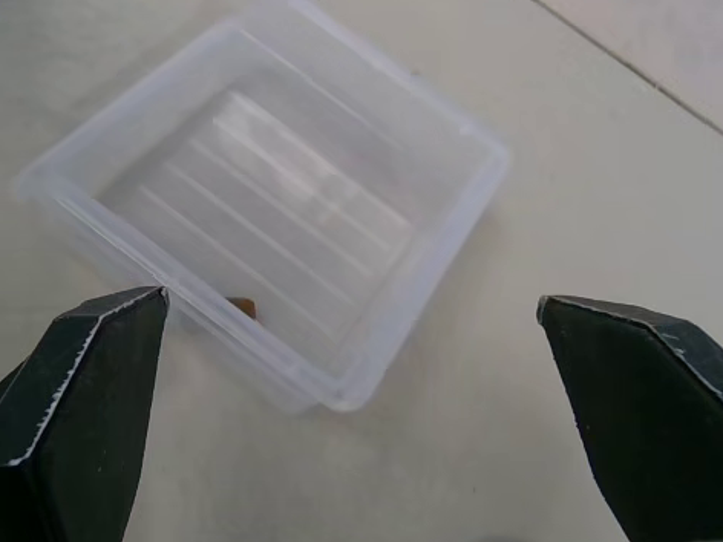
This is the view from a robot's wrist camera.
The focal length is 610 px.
Can you tell how far the spot at column 224, row 74 is from the camera, in millimeters?
Answer: 208 mm.
Along the viewing direction, how far away is the spot at column 616, row 340, in millimeters?
Answer: 83 mm.
What's the depth to the spot at column 703, row 354, in millimeters?
Answer: 73 mm.
At what distance from the camera does the spot at column 227, row 528 appear, in millimeters?
Answer: 143 mm.
